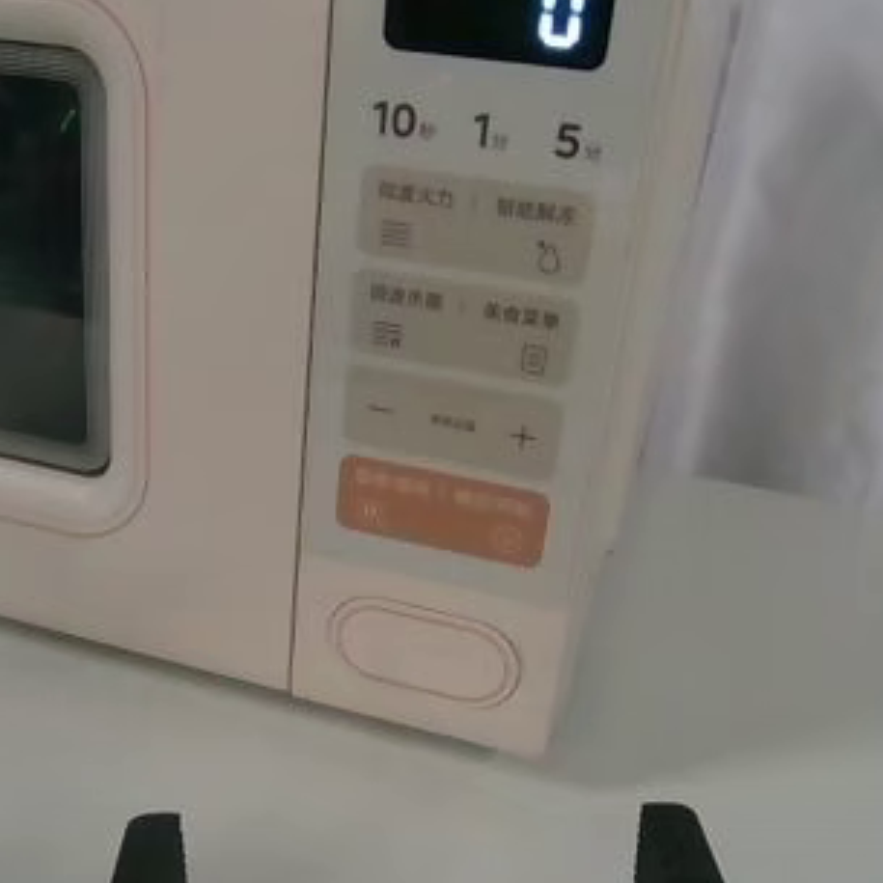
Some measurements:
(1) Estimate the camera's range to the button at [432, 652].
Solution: Approximately 33.3 centimeters
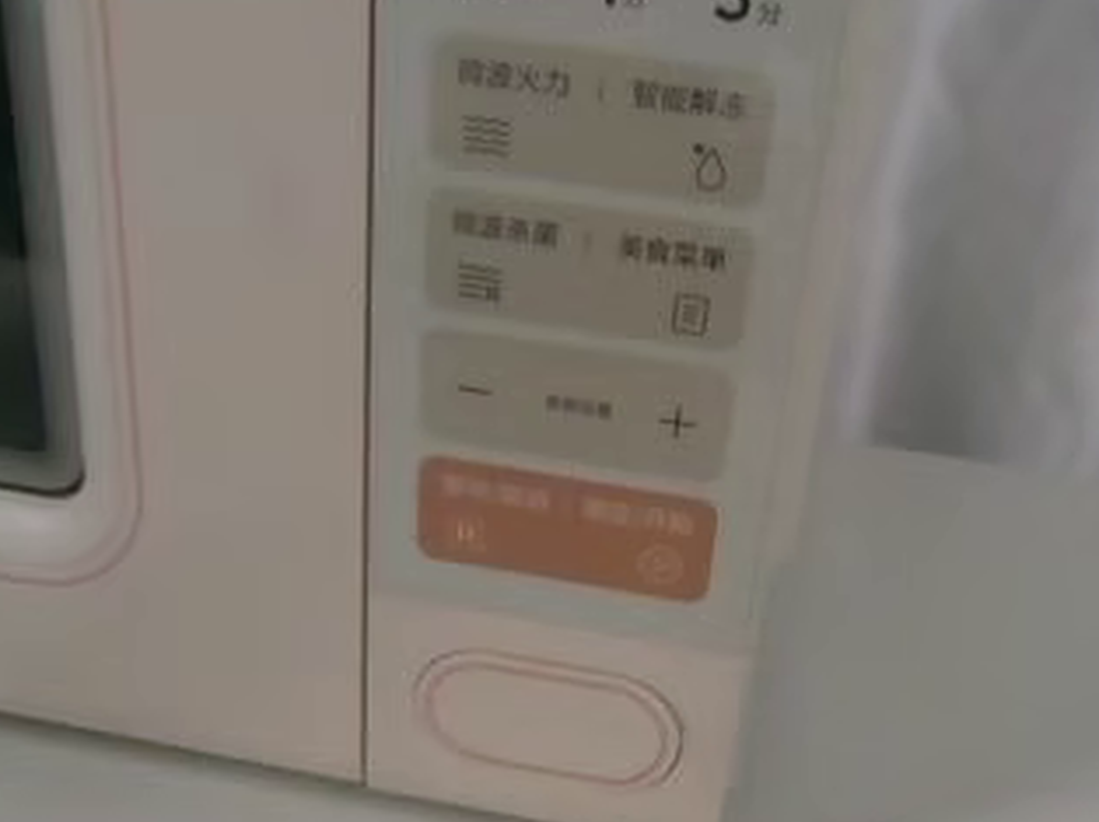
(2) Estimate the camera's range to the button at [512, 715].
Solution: Approximately 29.3 centimeters
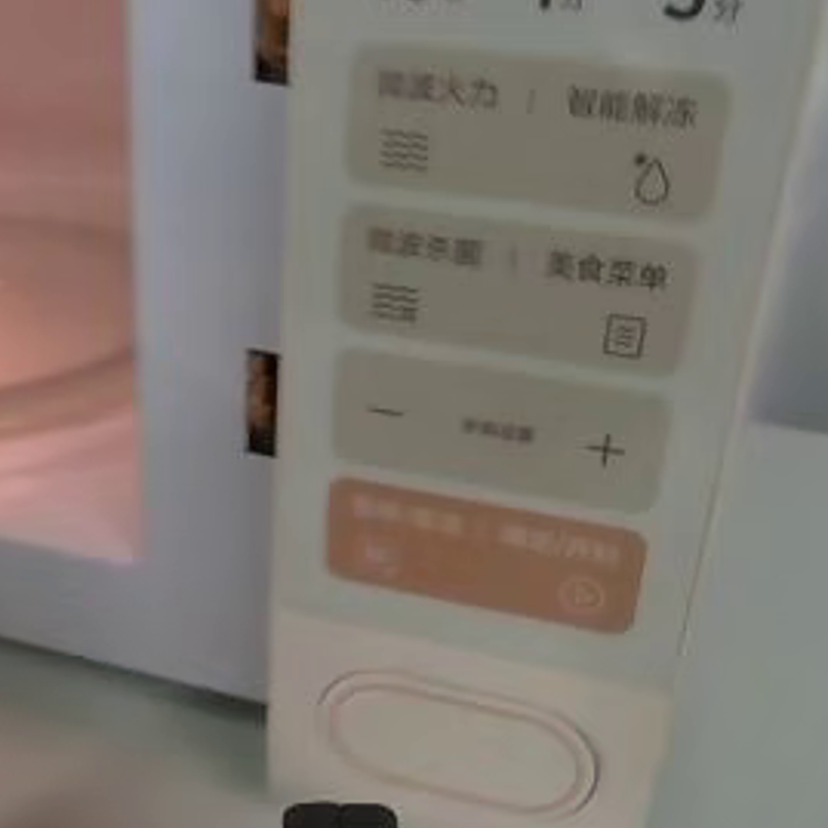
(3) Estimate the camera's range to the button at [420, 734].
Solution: Approximately 24.9 centimeters
